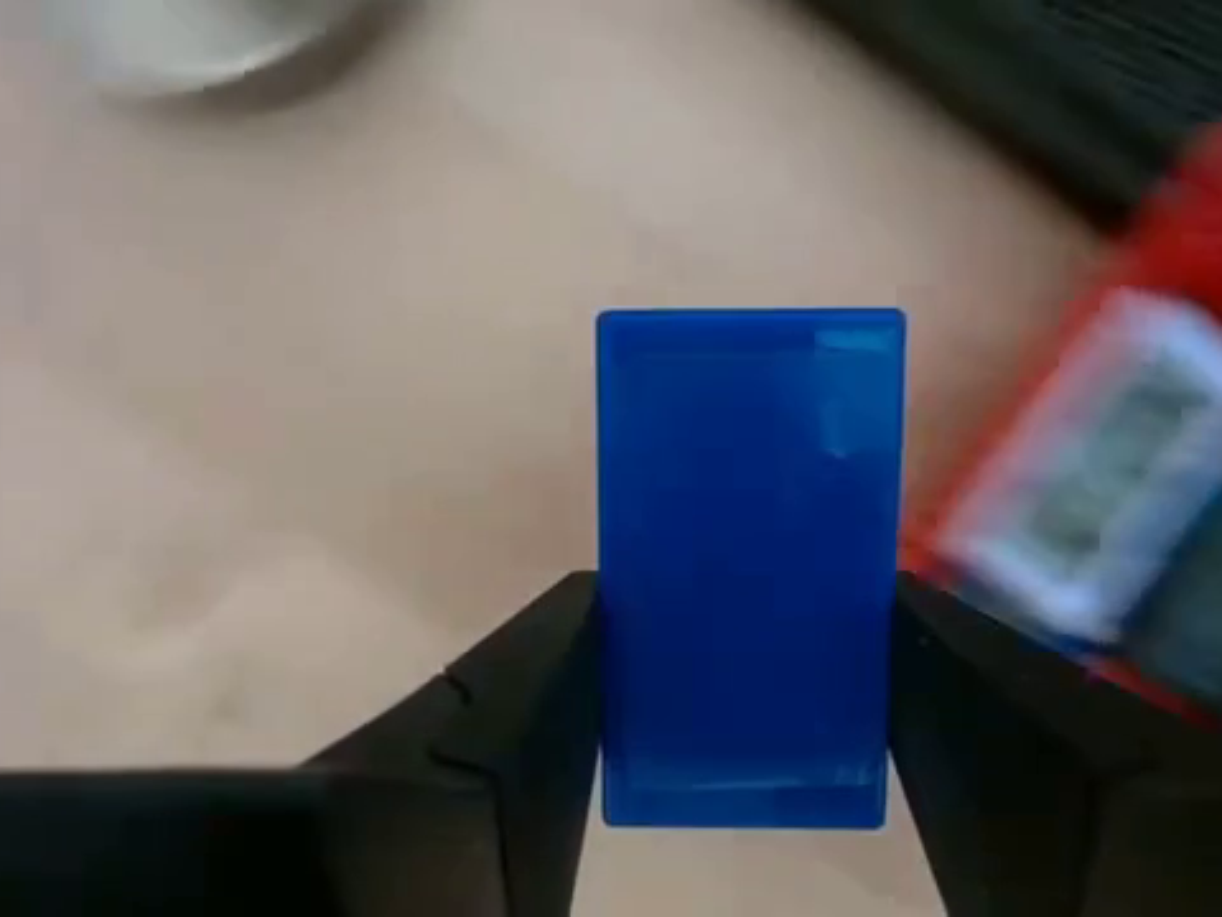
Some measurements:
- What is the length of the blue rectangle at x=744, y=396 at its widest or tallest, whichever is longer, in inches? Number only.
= 2.3
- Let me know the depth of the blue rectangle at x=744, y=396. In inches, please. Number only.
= 3.6
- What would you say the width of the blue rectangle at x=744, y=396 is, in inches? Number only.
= 1.3
